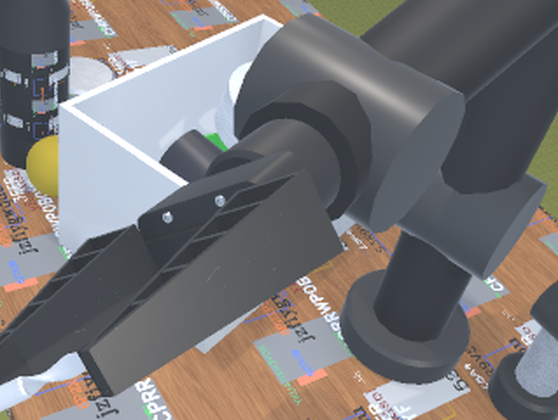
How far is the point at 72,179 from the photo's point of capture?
27.81 inches

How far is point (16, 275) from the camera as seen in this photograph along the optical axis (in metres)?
0.731

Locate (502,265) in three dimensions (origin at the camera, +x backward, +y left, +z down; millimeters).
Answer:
(-884, -260, 64)

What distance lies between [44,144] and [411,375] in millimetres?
441

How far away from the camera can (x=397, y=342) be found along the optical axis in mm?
716

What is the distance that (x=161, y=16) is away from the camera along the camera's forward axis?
1172 mm

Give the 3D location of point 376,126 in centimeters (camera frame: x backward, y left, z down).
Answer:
(-40.9, -5.3, -4.5)

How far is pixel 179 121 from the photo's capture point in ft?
2.720

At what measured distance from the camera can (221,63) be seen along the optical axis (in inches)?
32.97

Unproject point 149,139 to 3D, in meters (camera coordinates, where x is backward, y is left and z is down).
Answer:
(-0.799, 0.137, -0.075)

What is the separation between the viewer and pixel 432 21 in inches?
17.47

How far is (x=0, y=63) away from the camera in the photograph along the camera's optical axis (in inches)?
30.28

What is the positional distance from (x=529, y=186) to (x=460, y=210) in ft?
0.188

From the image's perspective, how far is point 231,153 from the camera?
1.201 feet
